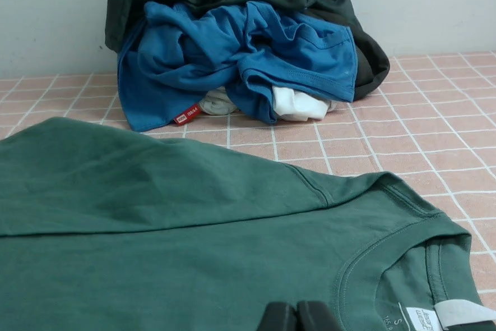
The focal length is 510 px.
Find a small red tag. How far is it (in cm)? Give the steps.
Position in the image: (185, 117)
Edges: (176, 123), (199, 107)
Size in the image = √((199 - 176)² + (123 - 107)²) = 28 px
Actual size ≈ 3.1 cm
Distance = focal length × actual size / size in the image = 510 × 3.1 / 28 = 56.5 cm
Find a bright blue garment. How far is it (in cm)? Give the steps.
Position in the image: (248, 48)
Edges: (118, 68), (355, 53)
Size in the image = √((355 - 118)² + (68 - 53)²) = 237 px
Actual size ≈ 26.7 cm
Distance = focal length × actual size / size in the image = 510 × 26.7 / 237 = 57.5 cm
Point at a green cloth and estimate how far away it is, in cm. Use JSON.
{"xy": [110, 242], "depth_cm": 40.2}
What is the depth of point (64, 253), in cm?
39.0
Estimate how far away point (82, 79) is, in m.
0.712
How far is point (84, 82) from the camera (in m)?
0.703
